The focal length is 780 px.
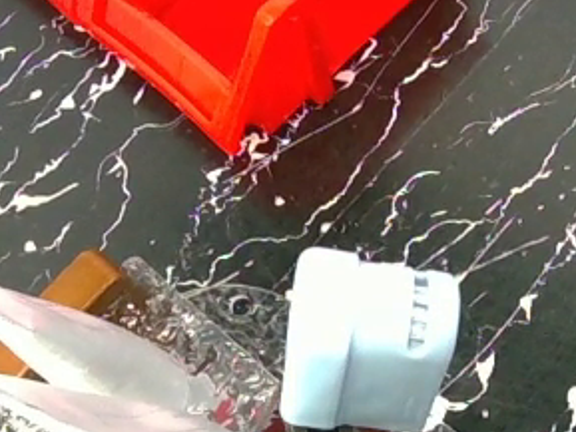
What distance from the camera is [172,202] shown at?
1.268 feet

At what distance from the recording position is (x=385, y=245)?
35.1 cm

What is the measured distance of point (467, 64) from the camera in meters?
0.385

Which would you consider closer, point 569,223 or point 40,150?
point 569,223

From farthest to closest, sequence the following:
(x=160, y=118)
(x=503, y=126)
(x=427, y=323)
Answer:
(x=160, y=118), (x=503, y=126), (x=427, y=323)

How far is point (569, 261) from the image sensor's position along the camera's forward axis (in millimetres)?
329

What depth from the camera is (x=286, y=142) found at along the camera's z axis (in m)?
0.387

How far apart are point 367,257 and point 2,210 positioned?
0.621ft

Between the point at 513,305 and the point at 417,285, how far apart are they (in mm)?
242

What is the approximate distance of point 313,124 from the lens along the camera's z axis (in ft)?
1.275

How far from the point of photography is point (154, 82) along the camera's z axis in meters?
0.385

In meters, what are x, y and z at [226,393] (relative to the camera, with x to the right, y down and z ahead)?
(-0.021, 0.060, 0.260)

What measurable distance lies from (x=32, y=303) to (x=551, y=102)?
0.265 m

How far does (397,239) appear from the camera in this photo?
0.351 meters

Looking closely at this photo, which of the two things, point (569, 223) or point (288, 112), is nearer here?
point (569, 223)

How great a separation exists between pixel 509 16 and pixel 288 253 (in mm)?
162

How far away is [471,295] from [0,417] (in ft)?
0.720

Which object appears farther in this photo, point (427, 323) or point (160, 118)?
point (160, 118)

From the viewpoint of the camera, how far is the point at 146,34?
379 millimetres

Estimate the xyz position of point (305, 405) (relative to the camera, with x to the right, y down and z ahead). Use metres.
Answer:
(0.003, 0.026, 0.106)

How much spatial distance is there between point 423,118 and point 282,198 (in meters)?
0.077

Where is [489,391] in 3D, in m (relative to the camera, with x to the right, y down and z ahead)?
(0.083, 0.072, 0.311)

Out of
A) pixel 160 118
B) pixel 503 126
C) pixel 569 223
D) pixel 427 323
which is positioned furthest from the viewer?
pixel 160 118
